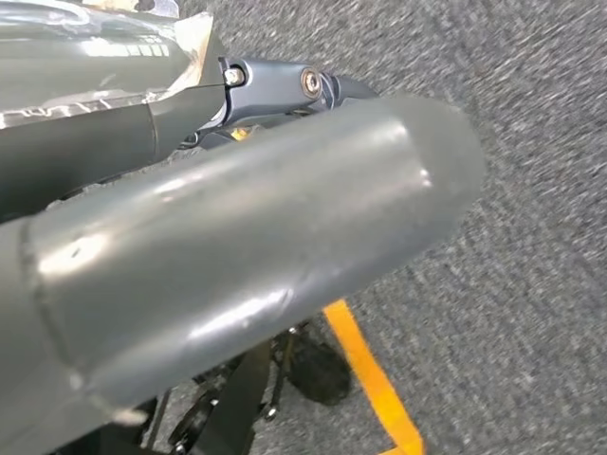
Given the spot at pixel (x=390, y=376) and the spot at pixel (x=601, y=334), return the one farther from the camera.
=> The spot at pixel (x=390, y=376)
